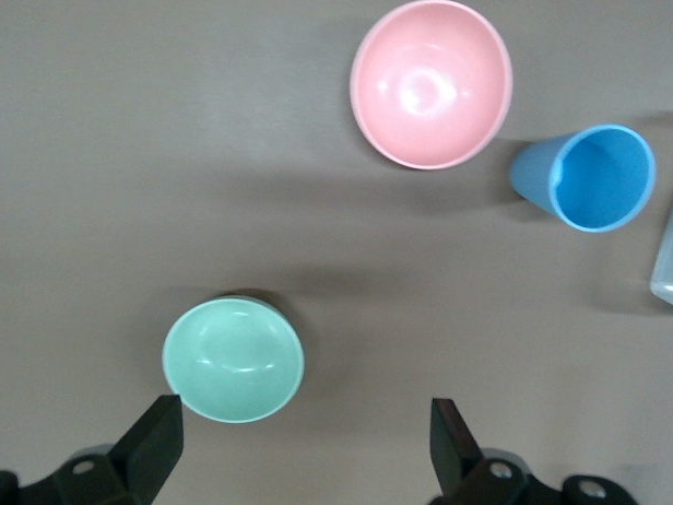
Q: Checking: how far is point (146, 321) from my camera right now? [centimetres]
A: 45.5
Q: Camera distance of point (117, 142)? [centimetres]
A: 40.7
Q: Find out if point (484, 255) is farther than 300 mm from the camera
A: yep
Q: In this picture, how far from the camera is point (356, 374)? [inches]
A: 18.9
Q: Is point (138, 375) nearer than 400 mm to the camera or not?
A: nope
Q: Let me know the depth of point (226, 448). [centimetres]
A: 49.9
